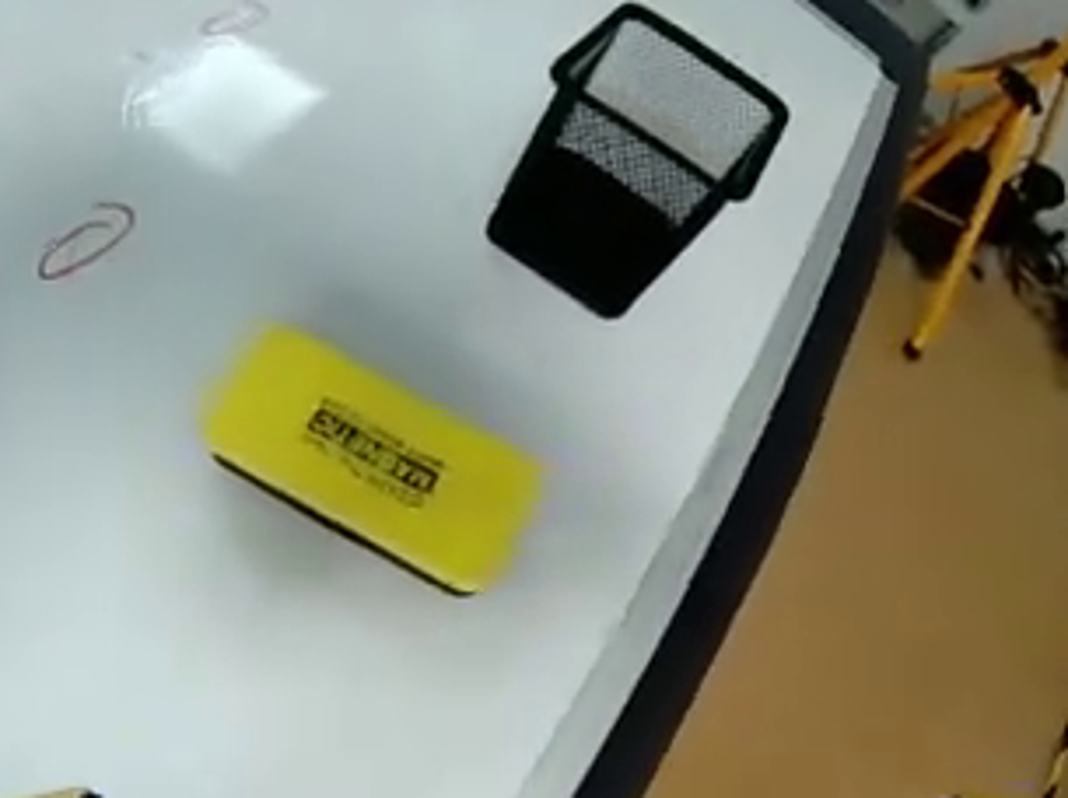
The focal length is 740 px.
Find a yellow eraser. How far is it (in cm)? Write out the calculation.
Location: (306, 421)
Edge pixels: (225, 379), (517, 538)
Size in pixels = √((517 − 225)² + (538 − 379)²) = 332 px
True size ≈ 11.0 cm
Depth = focal length × true size / size in pixels = 740 × 11.0 / 332 = 24.5 cm
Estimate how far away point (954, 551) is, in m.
1.415
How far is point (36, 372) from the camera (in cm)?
22.9
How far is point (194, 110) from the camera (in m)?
0.280
